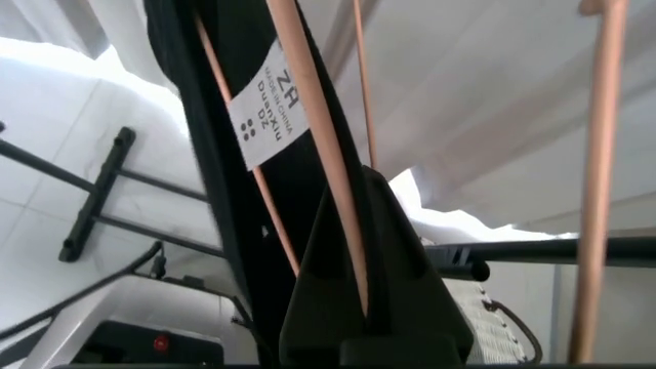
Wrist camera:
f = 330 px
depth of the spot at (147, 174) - 39.9 in
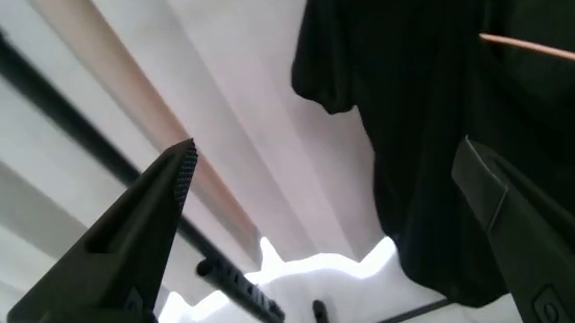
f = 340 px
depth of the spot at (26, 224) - 35.3 in
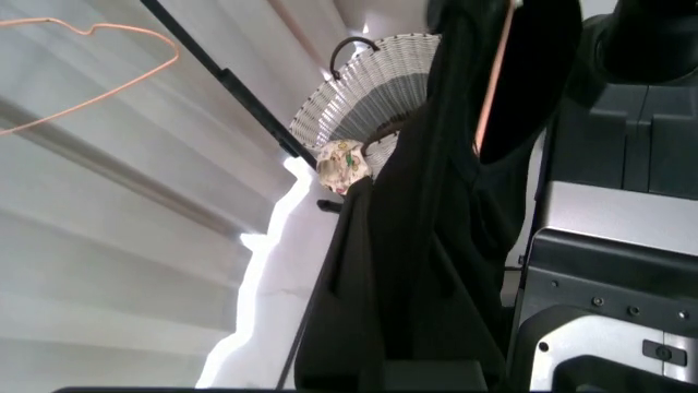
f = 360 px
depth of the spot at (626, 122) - 13.3 in
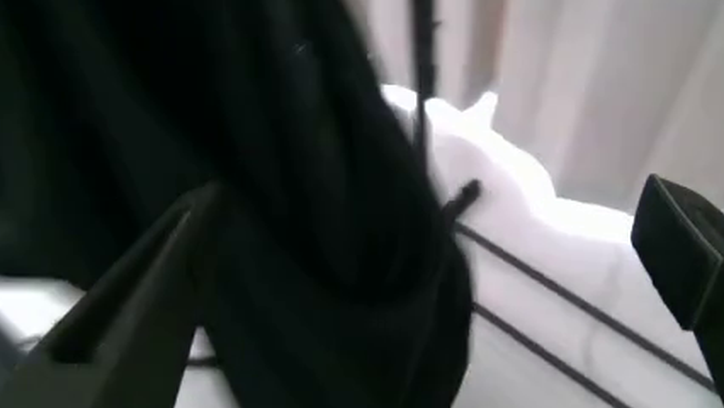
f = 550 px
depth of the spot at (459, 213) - 51.7 in
